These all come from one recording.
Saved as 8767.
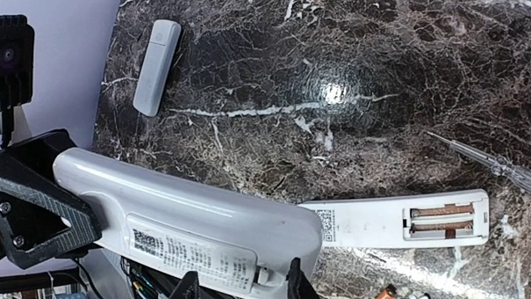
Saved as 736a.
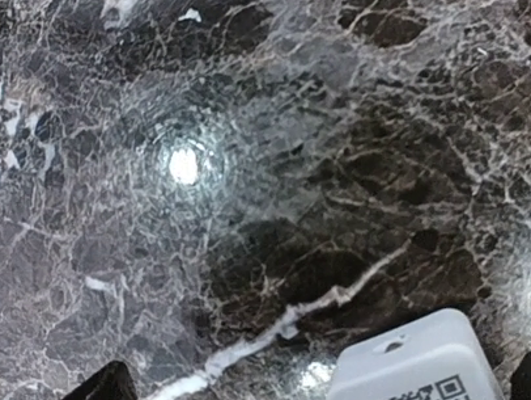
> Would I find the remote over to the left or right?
right
